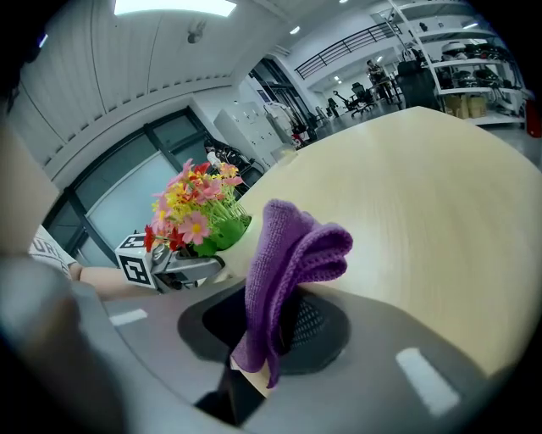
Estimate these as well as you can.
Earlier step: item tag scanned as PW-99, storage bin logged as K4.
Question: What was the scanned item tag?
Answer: PW-99

Question: Figure out the depth difference between pixel x=240, y=149 and the closer pixel x=362, y=196
In mm, please. Digits only.
Answer: 2043

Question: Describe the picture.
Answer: A gripper holds a folded purple cloth by a pale table, with a pot of colourful flowers at left and a large room with shelves and chairs behind.

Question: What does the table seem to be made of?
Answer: The table seems to be made of light-coloured wood or a wood-like laminate.

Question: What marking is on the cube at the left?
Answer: A black and white square fiducial pattern

Question: How far away does the cloth at pixel x=283, y=247 sit from the point where this was shot, in mm? Digits only.
Answer: 77

